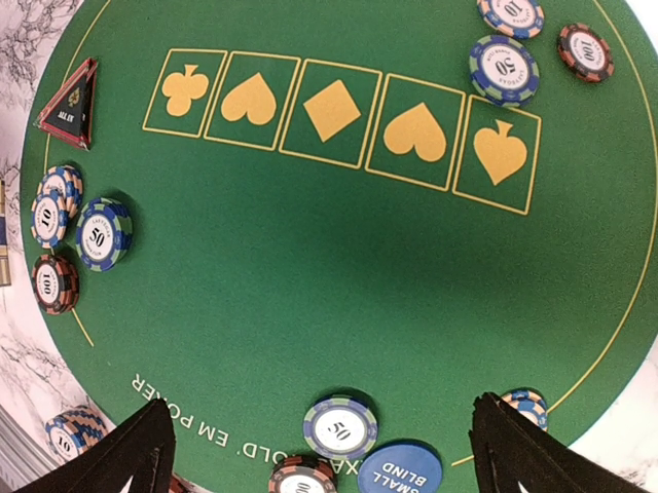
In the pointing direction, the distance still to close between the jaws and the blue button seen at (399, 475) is 1.2in.
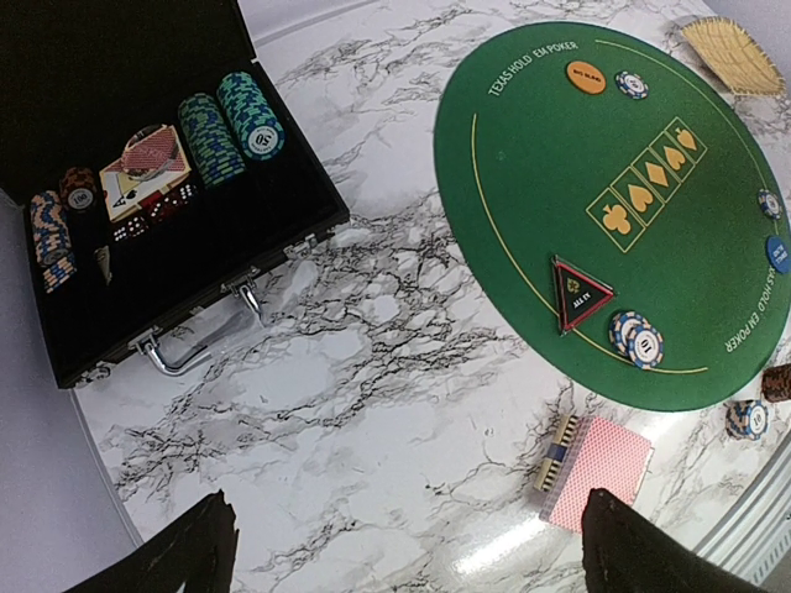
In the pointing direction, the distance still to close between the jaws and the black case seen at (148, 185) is 10.8in.
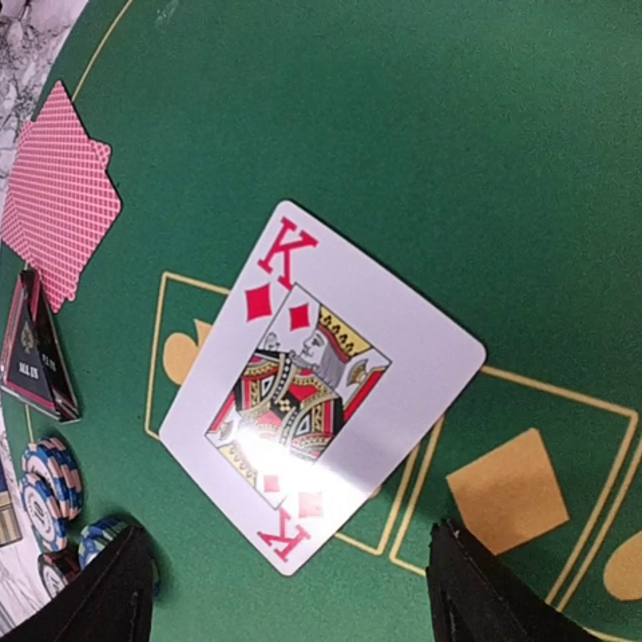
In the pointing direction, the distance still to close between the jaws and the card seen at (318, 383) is 1.3in.
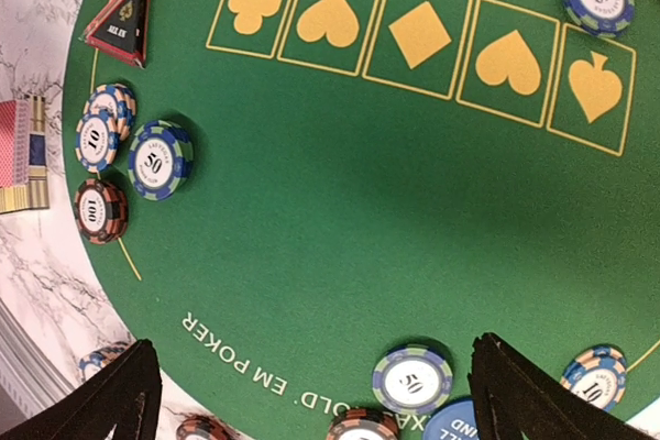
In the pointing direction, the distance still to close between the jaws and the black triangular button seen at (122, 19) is 6.8in.
